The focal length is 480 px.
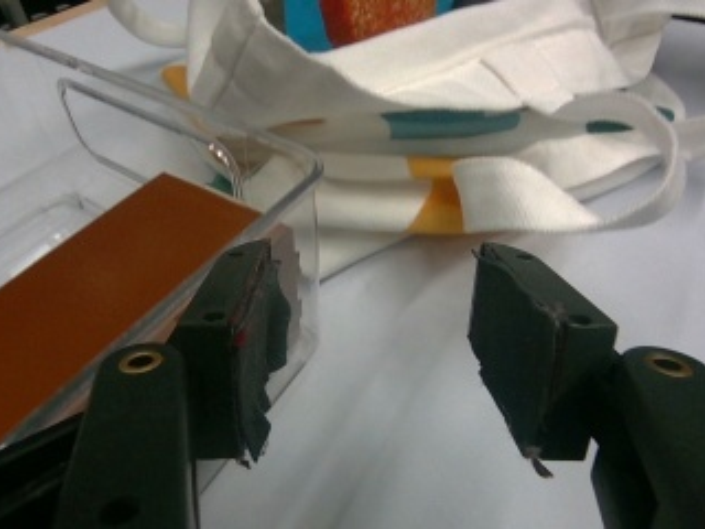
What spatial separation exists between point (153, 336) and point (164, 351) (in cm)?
1.0

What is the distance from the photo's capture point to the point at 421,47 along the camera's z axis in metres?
0.182

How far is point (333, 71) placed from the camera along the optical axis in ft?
0.441

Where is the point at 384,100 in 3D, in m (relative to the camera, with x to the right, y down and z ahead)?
(0.010, -0.050, 0.147)

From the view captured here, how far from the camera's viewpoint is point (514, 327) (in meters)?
0.085

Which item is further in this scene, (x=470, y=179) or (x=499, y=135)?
(x=499, y=135)

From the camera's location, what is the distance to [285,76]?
13.5 centimetres

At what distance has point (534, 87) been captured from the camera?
7.32 inches

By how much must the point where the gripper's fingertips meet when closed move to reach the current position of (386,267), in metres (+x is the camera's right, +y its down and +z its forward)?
(0.010, -0.006, 0.089)

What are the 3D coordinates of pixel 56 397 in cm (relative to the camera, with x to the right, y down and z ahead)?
(-4.1, 1.8, 6.4)

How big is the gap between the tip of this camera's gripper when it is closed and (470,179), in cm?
6.2

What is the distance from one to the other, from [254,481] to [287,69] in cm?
12.1

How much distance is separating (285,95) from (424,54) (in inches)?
2.72

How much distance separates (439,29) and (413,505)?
168mm

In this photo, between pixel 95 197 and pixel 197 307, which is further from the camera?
pixel 95 197

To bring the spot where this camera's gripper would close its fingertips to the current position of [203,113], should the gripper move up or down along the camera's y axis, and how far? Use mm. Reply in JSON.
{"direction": "up", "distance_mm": 51}

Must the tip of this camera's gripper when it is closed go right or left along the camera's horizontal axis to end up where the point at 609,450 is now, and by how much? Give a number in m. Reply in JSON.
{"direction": "right", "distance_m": 0.033}

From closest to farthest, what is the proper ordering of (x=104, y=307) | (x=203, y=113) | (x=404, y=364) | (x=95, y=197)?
1. (x=104, y=307)
2. (x=203, y=113)
3. (x=404, y=364)
4. (x=95, y=197)

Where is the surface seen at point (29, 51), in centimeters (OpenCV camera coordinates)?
(-11.5, -7.6, 16.4)

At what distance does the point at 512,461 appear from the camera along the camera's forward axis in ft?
0.495

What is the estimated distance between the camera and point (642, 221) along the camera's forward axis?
0.136 metres

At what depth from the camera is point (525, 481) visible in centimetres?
14.7

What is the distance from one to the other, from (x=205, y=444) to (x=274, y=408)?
0.086 meters

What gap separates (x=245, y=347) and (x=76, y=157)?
0.229m

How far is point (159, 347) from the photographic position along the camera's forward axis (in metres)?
0.070

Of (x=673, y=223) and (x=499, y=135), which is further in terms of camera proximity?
(x=673, y=223)

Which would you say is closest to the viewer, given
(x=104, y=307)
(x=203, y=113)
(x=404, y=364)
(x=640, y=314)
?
(x=104, y=307)
